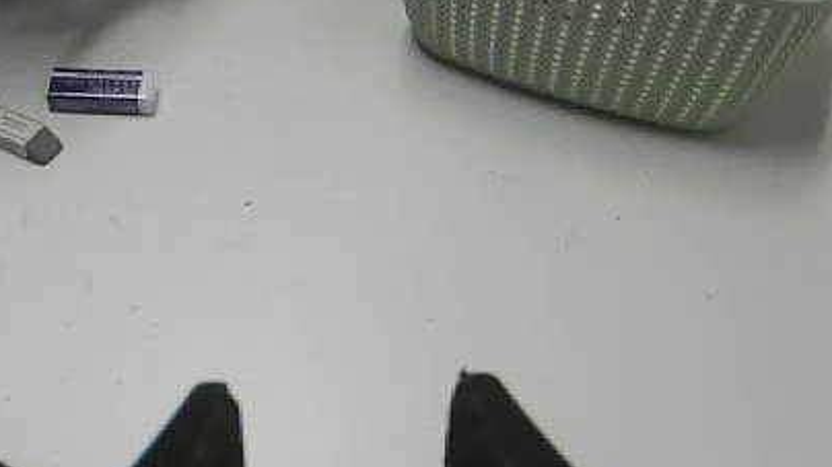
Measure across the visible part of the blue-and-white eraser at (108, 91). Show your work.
Actual size ≈ 5.0 cm
Edges: (48, 89), (157, 93)
Size in the image = √((157 - 48)² + (93 - 89)²) = 109 px
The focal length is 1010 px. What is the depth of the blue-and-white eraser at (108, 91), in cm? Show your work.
Distance from the camera = focal length × actual size / size in the image = 1010 × 5.0 / 109 = 46.3 cm
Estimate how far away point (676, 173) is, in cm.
46.8
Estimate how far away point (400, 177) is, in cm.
46.0
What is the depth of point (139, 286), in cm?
41.5
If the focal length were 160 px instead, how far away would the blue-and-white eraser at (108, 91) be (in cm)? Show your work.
Distance from the camera = focal length × actual size / size in the image = 160 × 5.0 / 109 = 7.3 cm
